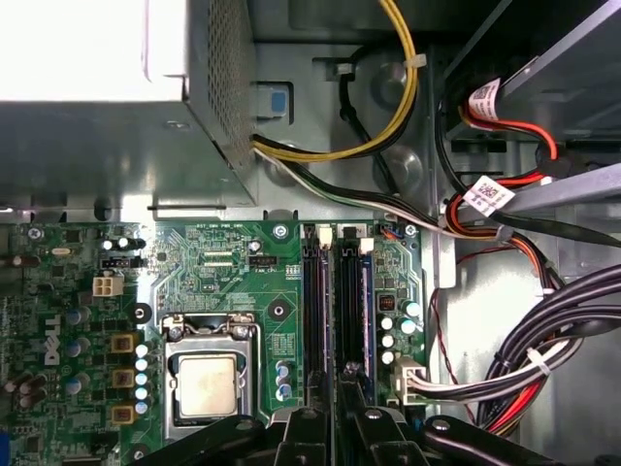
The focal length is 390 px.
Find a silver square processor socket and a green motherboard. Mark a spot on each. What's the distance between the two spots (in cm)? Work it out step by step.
Silver square processor socket: at (206, 393), depth ≈ 20.1 cm
Green motherboard: at (98, 298), depth ≈ 20.5 cm
Gap in the image plane ≈ 7.7 cm
Depth gap = 20.5 - 20.1 = 0.4 cm
Straight-line distance = sqrt(gap in the image plane^2 + depth gap^2) = sqrt(7.7^2 + 0.4^2) = 7.7 cm
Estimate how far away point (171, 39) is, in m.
0.07
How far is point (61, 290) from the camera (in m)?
0.21
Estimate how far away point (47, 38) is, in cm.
7.1
